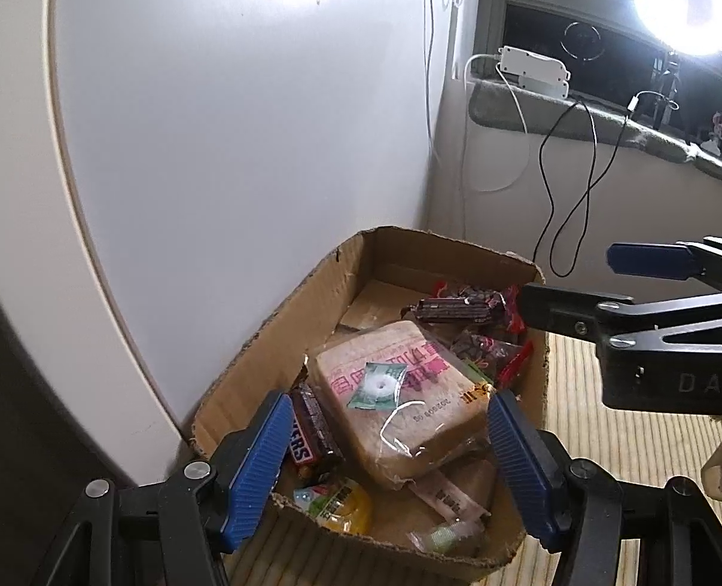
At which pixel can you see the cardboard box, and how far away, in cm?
[254, 365], 21.6 cm

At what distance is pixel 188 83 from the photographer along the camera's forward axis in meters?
0.121

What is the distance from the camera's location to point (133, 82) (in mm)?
96

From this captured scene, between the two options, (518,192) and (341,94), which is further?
(518,192)

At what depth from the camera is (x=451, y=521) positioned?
0.172 m

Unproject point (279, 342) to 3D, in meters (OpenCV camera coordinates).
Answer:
(-0.055, 0.033, 0.240)

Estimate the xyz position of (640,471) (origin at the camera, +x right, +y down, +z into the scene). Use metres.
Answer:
(0.207, 0.135, 0.192)

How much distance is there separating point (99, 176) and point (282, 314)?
158 mm

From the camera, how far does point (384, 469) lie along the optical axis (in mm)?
172

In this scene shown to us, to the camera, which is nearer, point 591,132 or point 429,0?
point 429,0

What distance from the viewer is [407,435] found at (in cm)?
18.1

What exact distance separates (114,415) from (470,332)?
0.226m

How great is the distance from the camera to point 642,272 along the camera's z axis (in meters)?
0.161

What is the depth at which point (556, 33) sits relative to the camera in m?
1.353

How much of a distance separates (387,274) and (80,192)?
29.9cm

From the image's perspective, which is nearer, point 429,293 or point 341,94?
point 341,94

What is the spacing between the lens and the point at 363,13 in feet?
0.759

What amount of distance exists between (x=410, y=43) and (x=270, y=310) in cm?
33.8

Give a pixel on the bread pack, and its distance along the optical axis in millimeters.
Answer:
(437, 412), 188 millimeters
